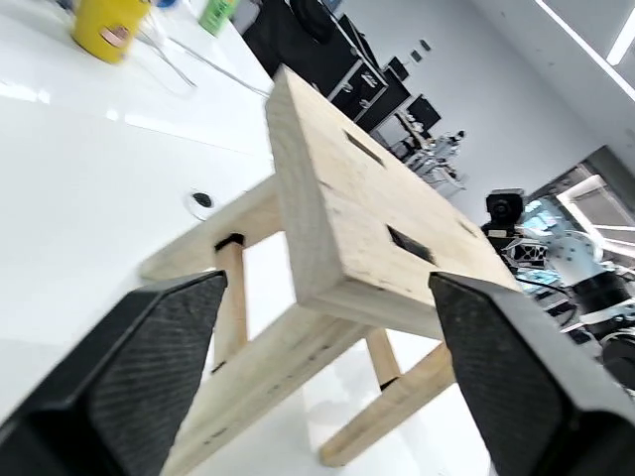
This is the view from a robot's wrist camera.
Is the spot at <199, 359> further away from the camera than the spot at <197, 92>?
No
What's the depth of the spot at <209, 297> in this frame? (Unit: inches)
3.6 inches
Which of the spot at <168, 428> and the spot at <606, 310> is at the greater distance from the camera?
The spot at <606, 310>
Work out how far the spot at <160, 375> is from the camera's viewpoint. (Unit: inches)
2.6 inches
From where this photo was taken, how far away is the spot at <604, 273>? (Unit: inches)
15.9 inches
